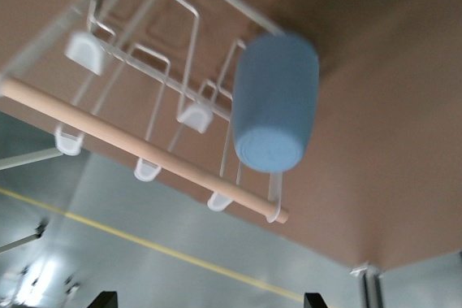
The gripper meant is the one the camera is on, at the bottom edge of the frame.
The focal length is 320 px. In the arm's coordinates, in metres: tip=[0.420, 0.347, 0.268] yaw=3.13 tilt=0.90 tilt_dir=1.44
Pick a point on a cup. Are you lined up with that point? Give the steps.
Cup: at (274, 101)
Spot straight below the gripper: (251, 49)
Offset right in the image ≈ 0.024 m
Offset up in the image ≈ -0.001 m
Image right, in the arm's axes = (cos(yaw), sin(yaw)) = (cos(3.13), sin(3.13)) = (-1.000, 0.012)
Image up, in the arm's axes = (-sin(yaw), cos(yaw)) = (-0.012, -1.000)
Move = offset right × image right + offset up × image up = 0.024 × (-1.000, 0.012) + (-0.001) × (-0.012, -1.000) = (-0.024, 0.001) m
Goal = tip + move = (0.420, 0.347) + (-0.024, 0.001) = (0.396, 0.348) m
Distance to move = √((-0.024)² + 0.001²) = 0.024 m
Lined up (within 0.02 m)? 0.024 ≥ 0.02, so no
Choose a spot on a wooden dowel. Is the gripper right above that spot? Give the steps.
Wooden dowel: at (124, 135)
Spot straight below the gripper: (251, 49)
Offset right in the image ≈ -0.083 m
Offset up in the image ≈ 0.000 m
Image right, in the arm's axes = (cos(yaw), sin(yaw)) = (cos(3.13), sin(3.13)) = (-1.000, 0.012)
Image up, in the arm's axes = (-sin(yaw), cos(yaw)) = (-0.012, -1.000)
Move = offset right × image right + offset up × image up = -0.083 × (-1.000, 0.012) + 0.000 × (-0.012, -1.000) = (0.083, -0.001) m
Goal = tip + move = (0.420, 0.347) + (0.083, -0.001) = (0.503, 0.346) m
Distance to move = √(0.083² + (-0.001)²) = 0.083 m
Lined up (within 0.02 m)? 0.083 ≥ 0.02, so no
